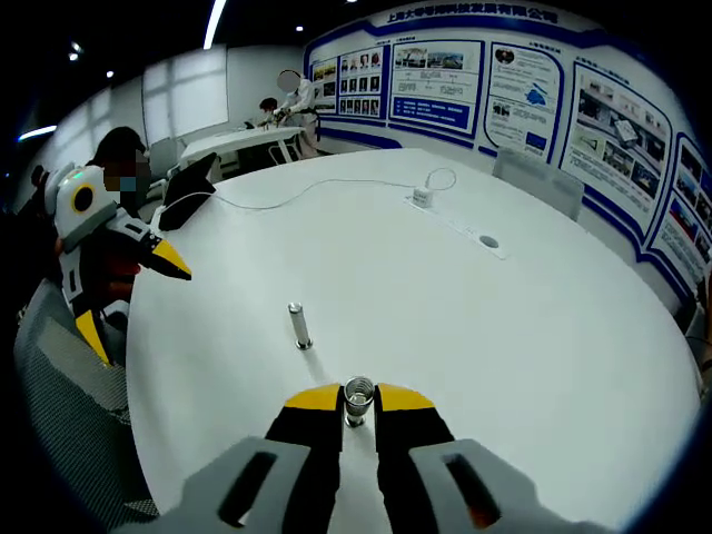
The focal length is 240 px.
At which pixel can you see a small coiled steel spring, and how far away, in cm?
(358, 388), 11.9 cm

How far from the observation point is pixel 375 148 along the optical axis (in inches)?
113.01

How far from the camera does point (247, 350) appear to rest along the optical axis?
0.212 meters

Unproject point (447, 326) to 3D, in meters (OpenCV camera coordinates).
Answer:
(0.098, 0.057, 0.246)

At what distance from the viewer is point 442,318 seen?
0.255 meters

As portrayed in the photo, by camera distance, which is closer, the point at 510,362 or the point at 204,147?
the point at 510,362

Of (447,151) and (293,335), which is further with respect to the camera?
(447,151)

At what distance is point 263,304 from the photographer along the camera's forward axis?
260 millimetres

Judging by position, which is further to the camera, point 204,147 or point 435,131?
point 435,131

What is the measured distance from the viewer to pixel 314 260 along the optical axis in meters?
0.325

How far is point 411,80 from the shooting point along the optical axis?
6.185 feet

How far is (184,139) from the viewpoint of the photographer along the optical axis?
9.262ft

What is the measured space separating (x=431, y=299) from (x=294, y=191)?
16.40 inches

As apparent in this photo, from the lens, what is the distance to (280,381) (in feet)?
0.628

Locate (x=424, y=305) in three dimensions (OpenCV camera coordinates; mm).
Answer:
(76, 36, 269)

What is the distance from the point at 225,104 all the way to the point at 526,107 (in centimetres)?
453.7

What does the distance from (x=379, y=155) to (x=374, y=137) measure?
7.788 ft

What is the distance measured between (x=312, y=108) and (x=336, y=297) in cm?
264.0
